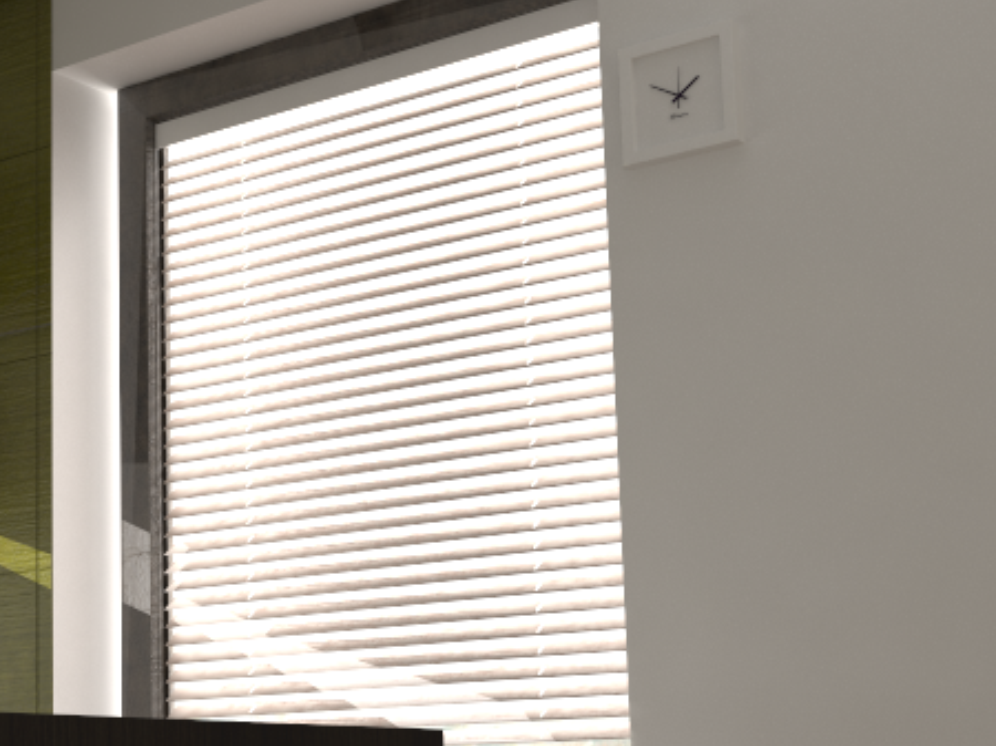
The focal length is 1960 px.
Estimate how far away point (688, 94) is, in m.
2.837
